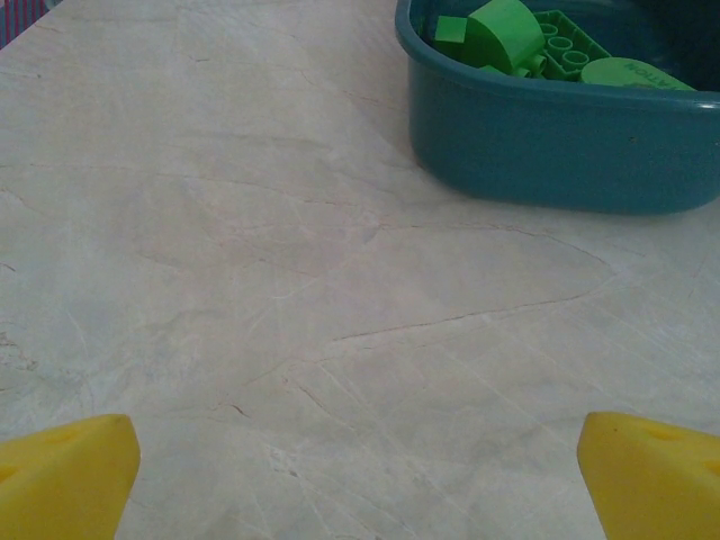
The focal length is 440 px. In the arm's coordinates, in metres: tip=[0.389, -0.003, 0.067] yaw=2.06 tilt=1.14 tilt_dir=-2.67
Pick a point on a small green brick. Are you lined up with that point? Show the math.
Small green brick: pixel (451, 28)
Going straight down, the gripper lands at: (351, 494)
Offset right in the image ≈ 0.059 m
Offset up in the image ≈ 0.243 m
Image right, in the arm's axes = (cos(yaw), sin(yaw)) = (cos(2.06), sin(2.06)) = (-0.470, 0.883)
Image up, in the arm's axes = (-sin(yaw), cos(yaw)) = (-0.883, -0.470)
Move = offset right × image right + offset up × image up = 0.059 × (-0.470, 0.883) + 0.243 × (-0.883, -0.470) = (-0.242, -0.062) m
Goal = tip + move = (0.389, -0.003) + (-0.242, -0.062) = (0.147, -0.065) m
Distance to move = √((-0.242)² + (-0.062)²) = 0.250 m
Lined up (within 0.02 m)? 0.250 ≥ 0.02, so no
